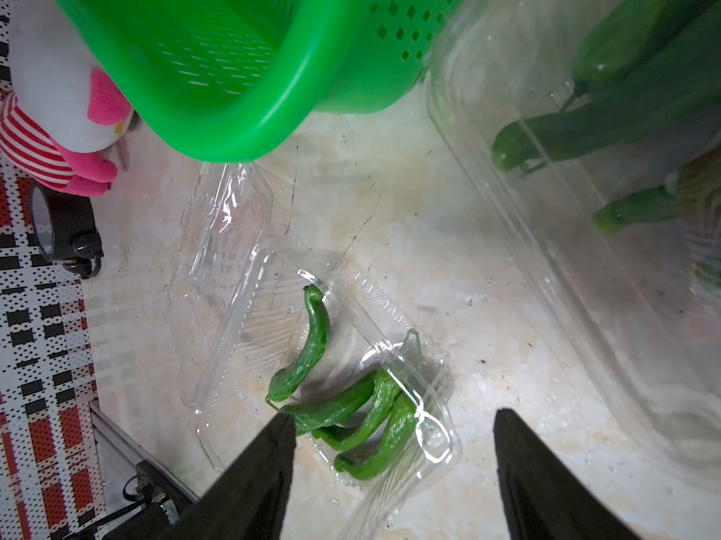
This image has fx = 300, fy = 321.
Judging by eye, pixel (466, 358) is 16.1 centimeters from the camera.
Pixel (627, 346) sits 11.8 centimeters from the camera.
Relative to the camera, pixel (351, 325) sits at a depth of 20.7 centimeters.
Straight-line distance, pixel (714, 155) to pixel (627, 346): 7.2 centimeters.
